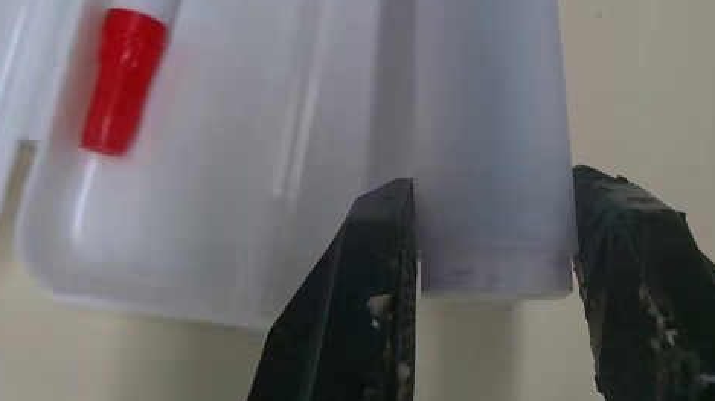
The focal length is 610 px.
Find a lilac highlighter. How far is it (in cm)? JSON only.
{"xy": [487, 78], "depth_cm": 10.1}
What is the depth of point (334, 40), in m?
0.15
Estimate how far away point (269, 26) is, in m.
0.15
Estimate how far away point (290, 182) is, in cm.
14.1
